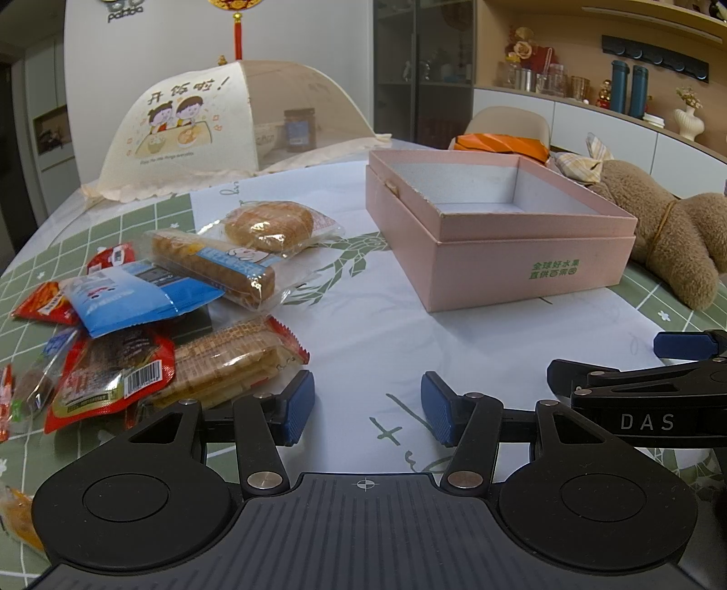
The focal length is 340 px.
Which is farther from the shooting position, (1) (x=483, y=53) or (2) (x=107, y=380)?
(1) (x=483, y=53)

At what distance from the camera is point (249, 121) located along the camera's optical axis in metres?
0.487

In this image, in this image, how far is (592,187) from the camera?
0.276 metres

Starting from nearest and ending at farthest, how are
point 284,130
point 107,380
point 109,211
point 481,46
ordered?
1. point 107,380
2. point 109,211
3. point 284,130
4. point 481,46

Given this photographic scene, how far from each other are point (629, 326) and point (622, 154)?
40.20 inches

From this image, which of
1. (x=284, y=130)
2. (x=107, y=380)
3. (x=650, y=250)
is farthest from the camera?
(x=284, y=130)

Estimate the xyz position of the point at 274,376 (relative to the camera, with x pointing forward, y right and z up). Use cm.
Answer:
(16.8, -4.7, -3.9)

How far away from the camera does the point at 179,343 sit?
0.189 m

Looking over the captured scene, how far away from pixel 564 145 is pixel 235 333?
128.9cm

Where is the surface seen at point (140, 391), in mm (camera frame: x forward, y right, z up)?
(132, -107, -44)

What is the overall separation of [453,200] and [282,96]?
0.492 metres

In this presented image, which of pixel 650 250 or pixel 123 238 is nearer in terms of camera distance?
pixel 650 250

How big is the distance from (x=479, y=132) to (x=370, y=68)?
110.4 centimetres

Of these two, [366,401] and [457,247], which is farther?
[457,247]

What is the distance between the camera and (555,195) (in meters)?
0.319

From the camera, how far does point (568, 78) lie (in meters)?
1.012

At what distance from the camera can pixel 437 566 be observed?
0.039 metres

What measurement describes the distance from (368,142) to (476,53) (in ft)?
3.183

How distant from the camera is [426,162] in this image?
351mm

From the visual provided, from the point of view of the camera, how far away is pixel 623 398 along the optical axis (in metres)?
0.094

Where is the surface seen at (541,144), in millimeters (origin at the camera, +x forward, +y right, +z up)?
(398, 249, 220)

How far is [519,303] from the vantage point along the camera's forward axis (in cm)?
22.8

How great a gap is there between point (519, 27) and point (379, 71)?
36.39 inches
